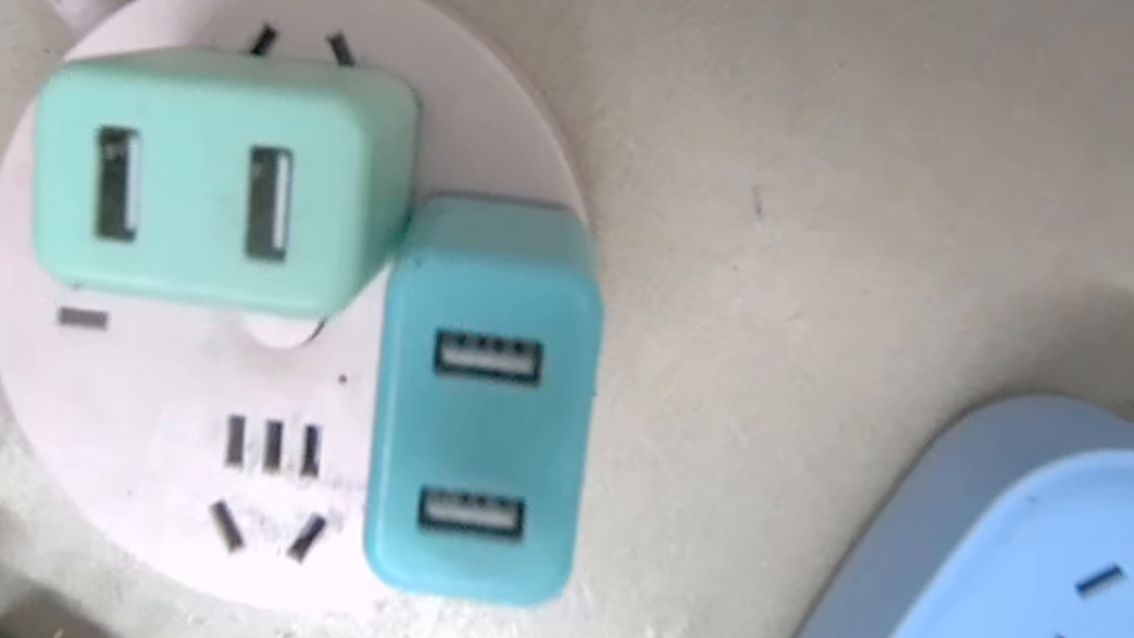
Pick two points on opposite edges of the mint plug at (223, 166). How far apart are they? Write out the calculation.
Physical size ≈ 2.8 cm
Opposite edges: (205, 307), (238, 54)
Size in the image = √((238 − 205)² + (307 − 54)²) = 255 px
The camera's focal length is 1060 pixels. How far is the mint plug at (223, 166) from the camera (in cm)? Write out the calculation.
Depth = focal length × physical size ÷ size in the image = 1060 × 2.8 ÷ 255 = 11.6 cm
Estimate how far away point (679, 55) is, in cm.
18.8
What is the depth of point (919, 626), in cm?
17.1
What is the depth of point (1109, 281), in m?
0.19
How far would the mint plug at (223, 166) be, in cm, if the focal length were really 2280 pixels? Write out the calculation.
Depth = focal length × physical size ÷ size in the image = 2280 × 2.8 ÷ 255 = 25.0 cm
